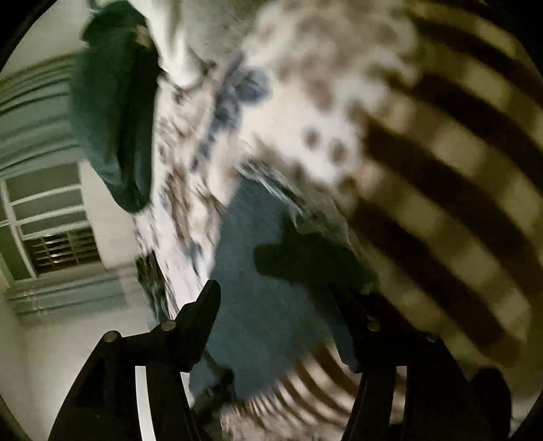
What's the depth of the frayed hem at <268, 176> in this frame?
1) 29mm
2) 62mm
3) 14mm
4) 134mm
4
What's the depth of the spot at pixel <312, 79> in this frame?
1) 22mm
2) 45mm
3) 90mm
3
What's the depth of the spot at pixel <267, 217> in this frame?
1) 142mm
2) 68mm
1
What's the depth of the spot at pixel <405, 233> in this frame?
1) 21mm
2) 73mm
3) 11mm
4) 39mm
2
What's the depth of the spot at pixel <106, 305> in this frame?
1) 513mm
2) 965mm
3) 3413mm
4) 1815mm
4
